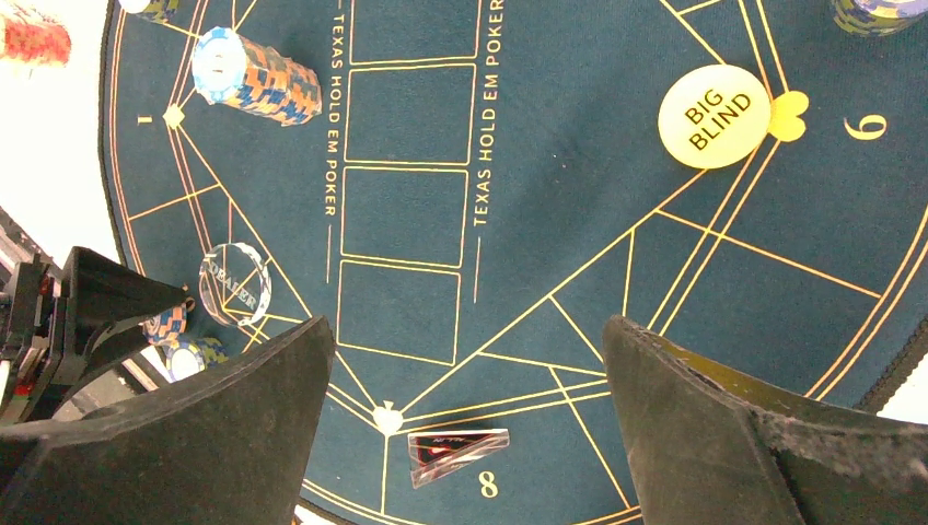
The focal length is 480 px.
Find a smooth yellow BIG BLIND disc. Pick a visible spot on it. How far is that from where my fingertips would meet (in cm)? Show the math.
Where the fingertips would meet: at (465, 326), depth ≈ 14.9 cm
Smooth yellow BIG BLIND disc: at (714, 115), depth ≈ 23.5 cm
Forward = object depth − fingertip depth = 23.5 − 14.9 = 8.6 cm
Right of the fingertips ≈ 12.3 cm
Down from the fingertips ≈ -9.4 cm
Distance = √(forward² + right² + down²) = √(8.6² + 12.3² + (-9.4)²) = 17.7 cm
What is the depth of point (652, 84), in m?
0.248
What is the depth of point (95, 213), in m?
0.419
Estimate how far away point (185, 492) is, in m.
0.073
